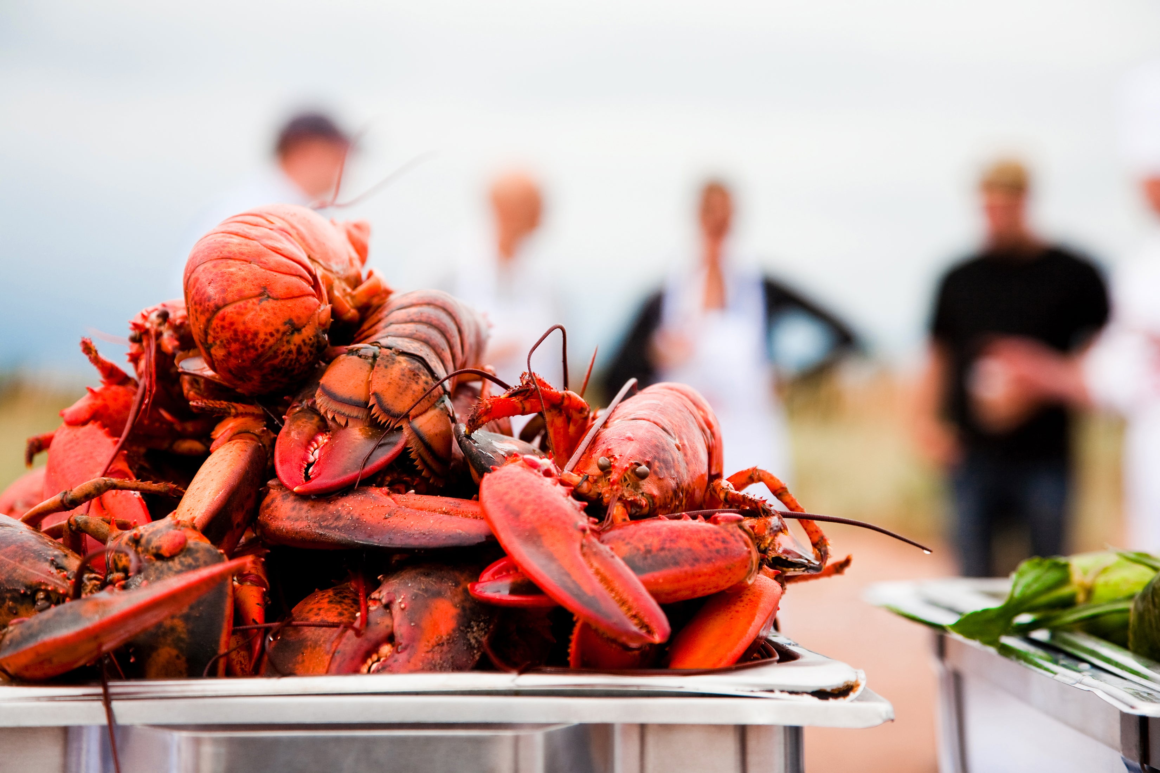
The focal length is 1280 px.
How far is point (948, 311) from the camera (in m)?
3.823
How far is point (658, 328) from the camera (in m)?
3.645
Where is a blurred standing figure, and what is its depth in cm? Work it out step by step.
Location: (978, 383)
Edges: (988, 575), (1020, 164)
Apparent size = √((1020 - 988)² + (575 - 164)²) = 412 px
True size ≈ 120.0 cm
Distance from the camera = focal length · true size / apparent size = 1280 · 120.0 / 412 = 372.8 cm
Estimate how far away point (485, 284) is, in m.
3.506
